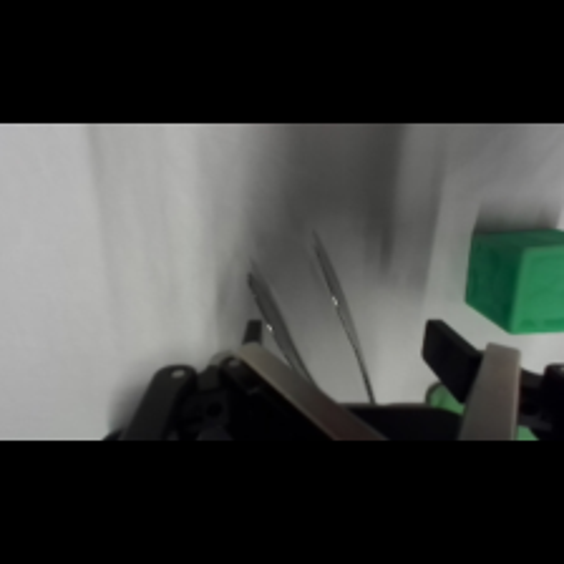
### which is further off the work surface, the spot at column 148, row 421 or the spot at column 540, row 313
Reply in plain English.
The one that's higher is the spot at column 148, row 421.

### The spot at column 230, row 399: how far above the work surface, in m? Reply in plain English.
Relative to the work surface, the height of the spot at column 230, row 399 is 0.140 meters.

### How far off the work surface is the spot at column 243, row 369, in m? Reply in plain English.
Relative to the work surface, the height of the spot at column 243, row 369 is 0.136 meters.

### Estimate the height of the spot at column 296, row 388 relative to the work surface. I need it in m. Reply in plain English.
Measured up from the work surface, the spot at column 296, row 388 is at 0.153 meters.

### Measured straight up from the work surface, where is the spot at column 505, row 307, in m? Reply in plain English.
The spot at column 505, row 307 is 0.042 meters above the work surface.

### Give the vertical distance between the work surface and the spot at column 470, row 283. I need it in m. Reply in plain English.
The spot at column 470, row 283 is 0.000 meters above the work surface.

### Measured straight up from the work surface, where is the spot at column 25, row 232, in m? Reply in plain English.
Relative to the work surface, the height of the spot at column 25, row 232 is 0.000 meters.

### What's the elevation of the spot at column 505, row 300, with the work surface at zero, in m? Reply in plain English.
The spot at column 505, row 300 is 0.041 meters above the work surface.

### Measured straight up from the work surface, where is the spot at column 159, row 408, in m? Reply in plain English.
The spot at column 159, row 408 is 0.158 meters above the work surface.

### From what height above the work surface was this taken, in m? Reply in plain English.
The camera is 0.227 meters above the work surface.

